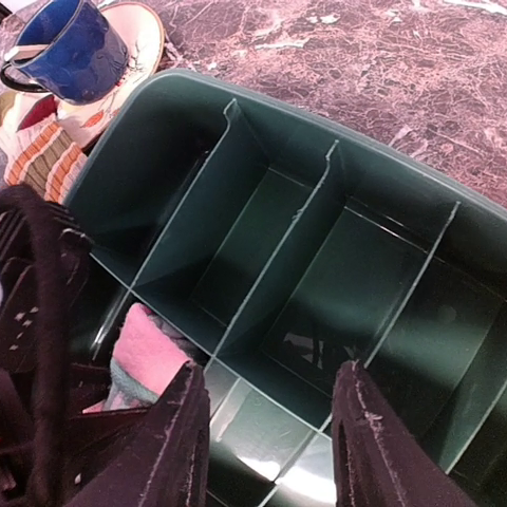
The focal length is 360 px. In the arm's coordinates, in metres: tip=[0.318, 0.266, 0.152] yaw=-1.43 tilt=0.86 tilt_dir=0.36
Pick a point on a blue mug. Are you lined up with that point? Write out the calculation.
Blue mug: pixel (81, 63)
Going straight down, the gripper lands at: (328, 354)
Error right in the image: about -0.189 m
Error up in the image: about 0.228 m
Image right, in the arm's axes = (cos(yaw), sin(yaw)) = (cos(-1.43), sin(-1.43)) = (0.140, -0.990)
Image up, in the arm's axes = (-sin(yaw), cos(yaw)) = (0.990, 0.140)
Move = error right * image right + error up * image up = -0.189 * (0.140, -0.990) + 0.228 * (0.990, 0.140) = (0.199, 0.219) m
Target = tip + move = (0.318, 0.266) + (0.199, 0.219) = (0.517, 0.485) m
Distance to move = sqrt(0.199^2 + 0.219^2) = 0.296 m
Lined up (within 0.02 m)? 0.296 >= 0.02, so no
